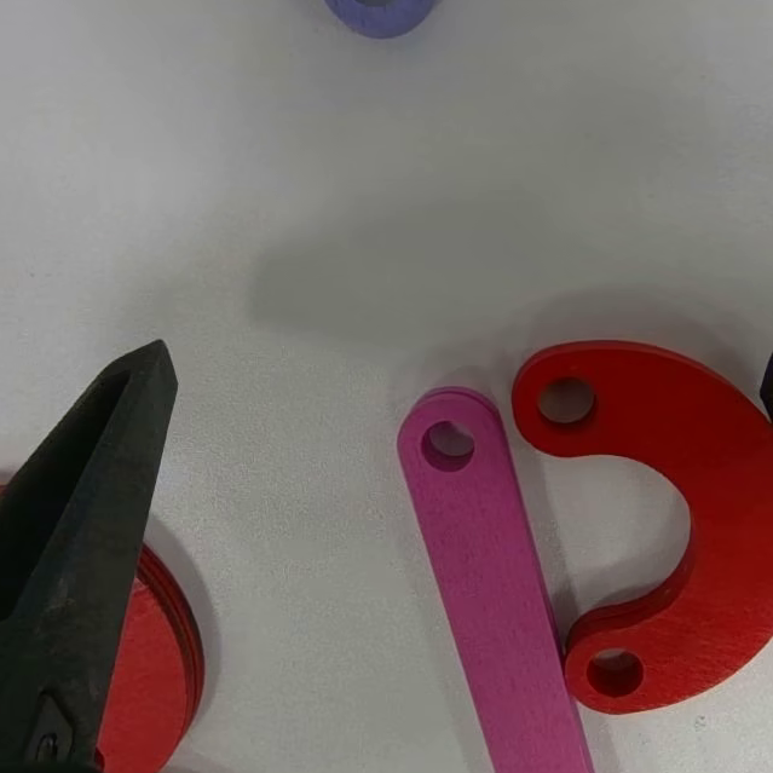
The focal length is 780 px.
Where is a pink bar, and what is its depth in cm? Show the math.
Position in the image: (491, 584)
Opposite edges: (450, 625), (549, 597)
Span in the image = sqrt((549 - 450)^2 + (625 - 597)^2) = 103 px
True span: about 1.9 cm
Distance from the camera = focal length * true span / span in the image = 780 * 1.9 / 103 = 14.4 cm
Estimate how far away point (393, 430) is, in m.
0.14
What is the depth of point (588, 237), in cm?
12.7
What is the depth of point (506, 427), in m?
0.14
